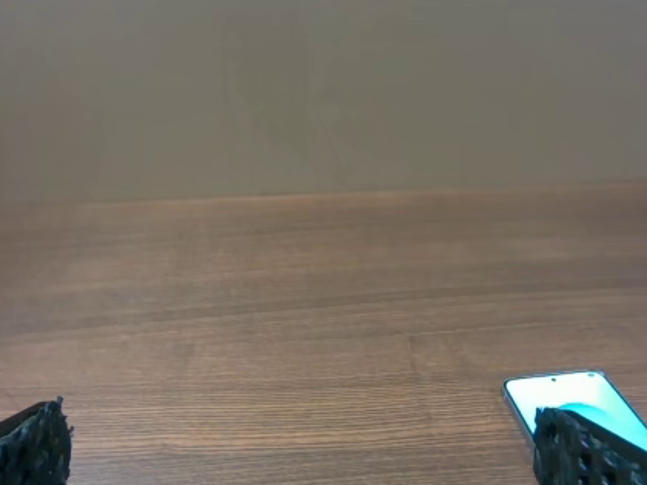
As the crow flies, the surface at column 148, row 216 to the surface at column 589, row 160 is 54.3 cm.
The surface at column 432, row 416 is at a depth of 31.5 cm.
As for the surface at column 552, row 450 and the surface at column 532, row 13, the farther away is the surface at column 532, row 13.
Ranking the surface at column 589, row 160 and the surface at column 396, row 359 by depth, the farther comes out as the surface at column 589, row 160.
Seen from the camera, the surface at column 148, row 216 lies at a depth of 58.8 cm.
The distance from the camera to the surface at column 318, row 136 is 59.5 cm.
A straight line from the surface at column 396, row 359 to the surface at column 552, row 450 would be 27.1 cm long.
